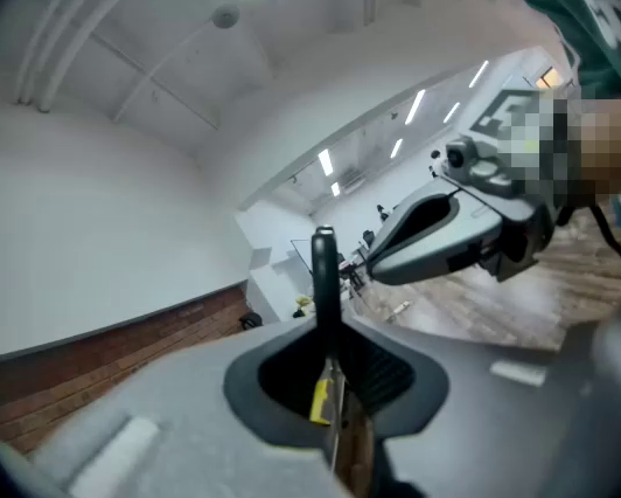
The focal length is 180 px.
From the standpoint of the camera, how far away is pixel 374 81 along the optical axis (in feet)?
4.589

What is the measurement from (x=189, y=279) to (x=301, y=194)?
14.426ft

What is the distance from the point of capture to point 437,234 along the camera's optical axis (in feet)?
0.374

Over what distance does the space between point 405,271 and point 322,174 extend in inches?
197.05

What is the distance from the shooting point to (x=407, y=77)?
1303 millimetres

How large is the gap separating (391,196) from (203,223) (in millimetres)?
5782

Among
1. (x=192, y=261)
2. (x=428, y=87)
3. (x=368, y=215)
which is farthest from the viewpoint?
(x=368, y=215)

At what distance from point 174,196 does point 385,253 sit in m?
1.838

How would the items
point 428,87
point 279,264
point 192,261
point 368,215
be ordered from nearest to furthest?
1. point 192,261
2. point 428,87
3. point 279,264
4. point 368,215

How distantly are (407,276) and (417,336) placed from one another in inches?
2.48

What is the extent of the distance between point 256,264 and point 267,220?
1475mm

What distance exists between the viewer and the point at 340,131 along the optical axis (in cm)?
159.8

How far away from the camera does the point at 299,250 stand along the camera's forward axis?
3.058 meters

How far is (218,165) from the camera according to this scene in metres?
1.877

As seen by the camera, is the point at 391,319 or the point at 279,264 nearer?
the point at 391,319

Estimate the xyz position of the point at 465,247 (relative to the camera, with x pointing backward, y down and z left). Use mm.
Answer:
(-96, 1, -106)

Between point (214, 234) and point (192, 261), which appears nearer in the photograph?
point (192, 261)

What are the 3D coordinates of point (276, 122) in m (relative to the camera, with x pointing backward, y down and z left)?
(-1.683, -1.419, 0.414)

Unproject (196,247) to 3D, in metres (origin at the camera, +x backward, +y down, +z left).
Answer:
(-1.355, 0.001, 0.953)

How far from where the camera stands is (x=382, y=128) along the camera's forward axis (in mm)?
3783

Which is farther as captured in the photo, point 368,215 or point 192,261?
point 368,215

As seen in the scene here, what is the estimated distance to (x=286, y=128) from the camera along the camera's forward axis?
1.667 metres

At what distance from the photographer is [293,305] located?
2.042 m
